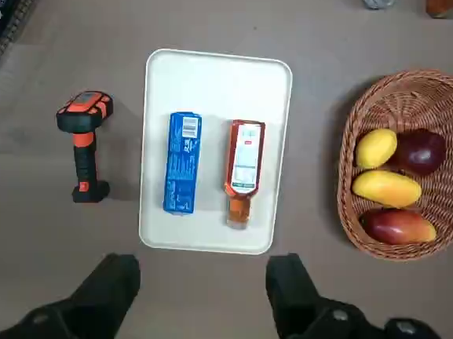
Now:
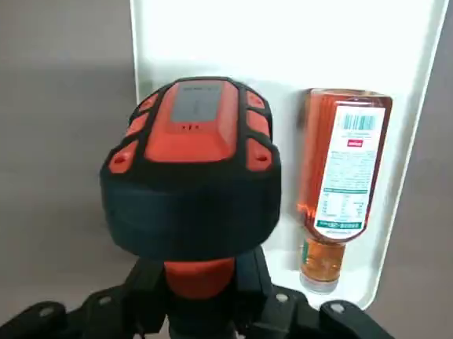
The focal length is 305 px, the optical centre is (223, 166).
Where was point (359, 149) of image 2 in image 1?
[250, 145]
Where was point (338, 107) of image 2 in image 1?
[239, 125]
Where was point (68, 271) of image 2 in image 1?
[86, 225]
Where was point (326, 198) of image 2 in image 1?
[235, 170]
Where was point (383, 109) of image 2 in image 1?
[259, 127]
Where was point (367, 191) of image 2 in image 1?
[255, 167]
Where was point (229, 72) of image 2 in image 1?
[191, 109]
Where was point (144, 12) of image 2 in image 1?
[150, 77]
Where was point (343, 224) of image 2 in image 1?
[245, 184]
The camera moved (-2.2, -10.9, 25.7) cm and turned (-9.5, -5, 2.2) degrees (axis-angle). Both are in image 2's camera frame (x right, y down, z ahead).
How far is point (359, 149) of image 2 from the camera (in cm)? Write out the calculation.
In image 1: (250, 145)
Lens distortion: small
With the camera's turn undone = (250, 145) rotated by (9.5, 5, -2.2) degrees = (276, 91)
Shift in x = 276 - 359 = -83 px
Pixels from centre = 276 - 223 = 53 px
Depth = (focal length · move right - pixels from centre · move ahead) / shift = (305 · (-2.2) - 53 · 25.7) / (-83) = (-671 - 1362.1) / (-83) = -2033.1 / (-83) = 24.5 cm
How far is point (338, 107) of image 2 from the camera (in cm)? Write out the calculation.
In image 1: (239, 125)
Lens distortion: small
With the camera's turn undone = (239, 125) rotated by (9.5, 5, -2.2) degrees = (264, 70)
Shift in x = 264 - 338 = -74 px
Pixels from centre = 264 - 223 = 41 px
Depth = (focal length · move right - pixels from centre · move ahead) / shift = (305 · (-2.2) - 41 · 25.7) / (-74) = (-671 - 1053.7) / (-74) = -1724.7 / (-74) = 23.3 cm
